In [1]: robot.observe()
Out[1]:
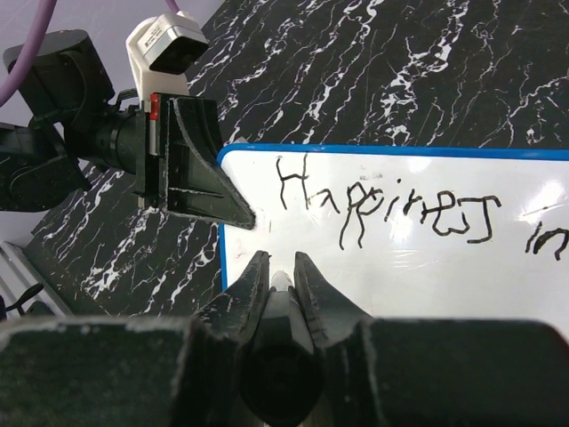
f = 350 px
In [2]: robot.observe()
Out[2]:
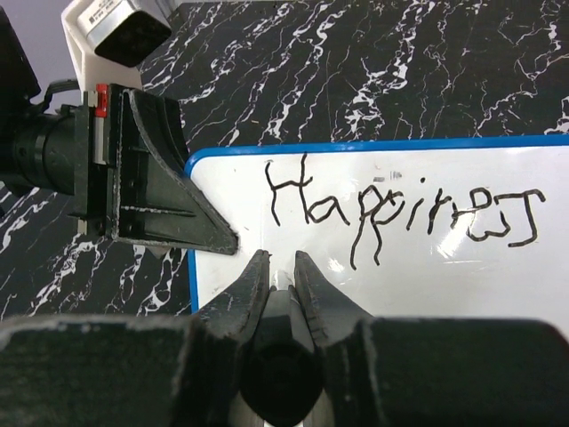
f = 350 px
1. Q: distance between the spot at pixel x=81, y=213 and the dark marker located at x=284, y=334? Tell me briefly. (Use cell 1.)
Somewhere around 63.4 centimetres.
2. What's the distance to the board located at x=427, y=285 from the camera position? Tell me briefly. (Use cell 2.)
20.4 centimetres or so.
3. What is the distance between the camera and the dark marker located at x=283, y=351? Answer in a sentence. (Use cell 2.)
It's roughly 6.7 centimetres from the lens.
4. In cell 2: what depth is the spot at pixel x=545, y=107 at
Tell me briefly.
Around 37.7 centimetres.
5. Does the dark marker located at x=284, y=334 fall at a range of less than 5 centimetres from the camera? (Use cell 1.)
No
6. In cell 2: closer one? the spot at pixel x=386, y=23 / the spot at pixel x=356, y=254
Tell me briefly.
the spot at pixel x=356, y=254
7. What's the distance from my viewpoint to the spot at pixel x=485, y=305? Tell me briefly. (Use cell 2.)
Around 19.5 centimetres.
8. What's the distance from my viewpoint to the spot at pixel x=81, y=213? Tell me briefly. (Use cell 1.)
59.6 centimetres.
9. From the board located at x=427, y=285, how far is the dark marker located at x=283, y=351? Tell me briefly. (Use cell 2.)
About 16.0 centimetres, straight-line.
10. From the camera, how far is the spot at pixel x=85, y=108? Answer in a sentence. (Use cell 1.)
I'd say 29.8 centimetres.
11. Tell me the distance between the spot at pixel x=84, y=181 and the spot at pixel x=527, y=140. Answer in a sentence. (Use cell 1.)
I get 44.8 centimetres.
